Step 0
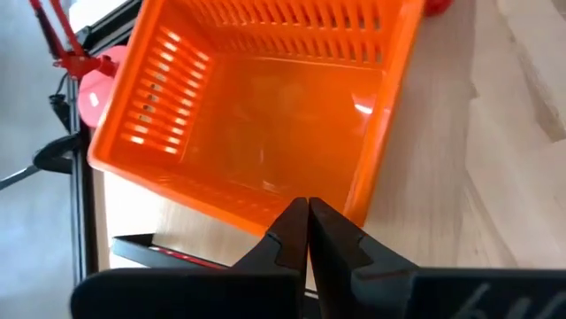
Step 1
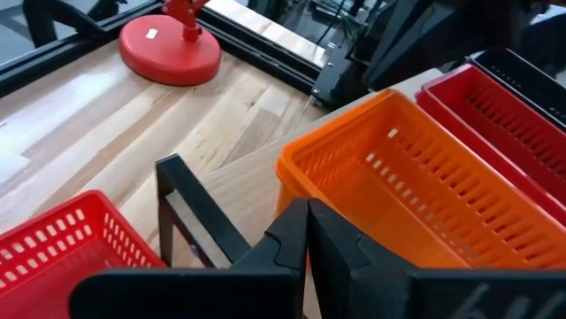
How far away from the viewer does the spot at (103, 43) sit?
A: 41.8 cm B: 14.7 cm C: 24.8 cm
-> A
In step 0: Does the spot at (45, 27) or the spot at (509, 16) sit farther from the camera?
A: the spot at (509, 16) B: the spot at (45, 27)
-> B
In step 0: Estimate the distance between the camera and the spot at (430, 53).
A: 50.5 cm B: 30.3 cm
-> B
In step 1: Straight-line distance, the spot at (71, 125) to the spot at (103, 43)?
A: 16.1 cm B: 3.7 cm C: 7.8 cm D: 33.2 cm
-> A
